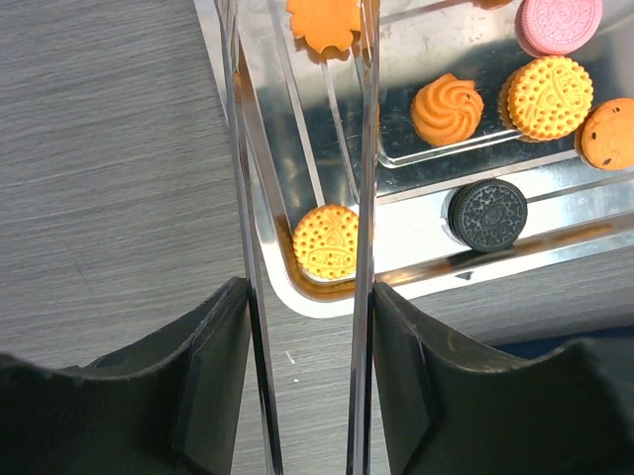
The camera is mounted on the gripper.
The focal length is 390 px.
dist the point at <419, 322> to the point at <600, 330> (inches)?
About 9.3 inches.
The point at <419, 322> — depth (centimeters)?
About 9.9 centimeters.
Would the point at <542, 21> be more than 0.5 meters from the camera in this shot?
Nope.
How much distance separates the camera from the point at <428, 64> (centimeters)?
About 23.7 centimeters.
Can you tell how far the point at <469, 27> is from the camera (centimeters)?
About 23.4 centimeters.
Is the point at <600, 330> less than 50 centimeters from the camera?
Yep.
